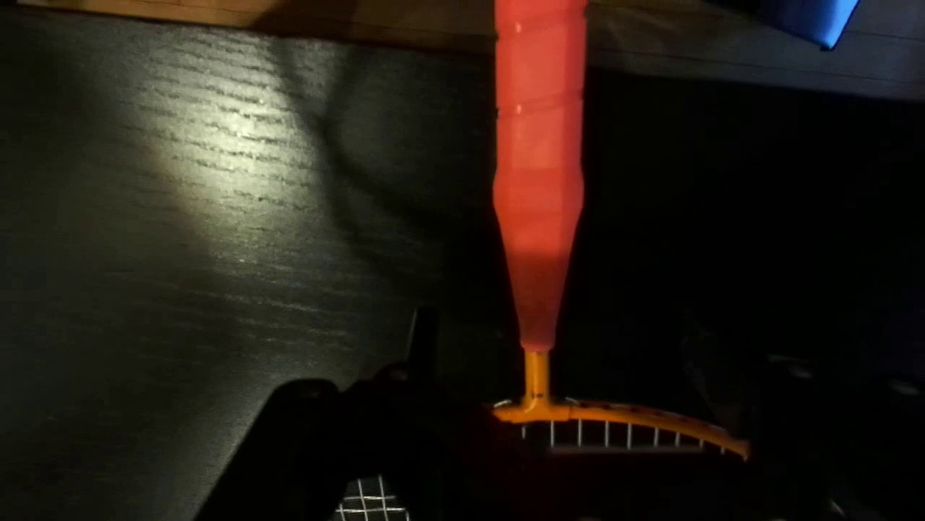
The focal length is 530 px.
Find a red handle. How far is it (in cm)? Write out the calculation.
Location: (540, 24)
Endpoints: (496, 175), (582, 176)
Apparent size = √((582 - 496)² + (176 - 175)²) = 86 px
True size ≈ 2.4 cm
Depth = focal length · true size / apparent size = 530 · 2.4 / 86 = 14.8 cm
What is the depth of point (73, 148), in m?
0.175
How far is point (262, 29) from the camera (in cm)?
16.2
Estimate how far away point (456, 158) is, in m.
0.174
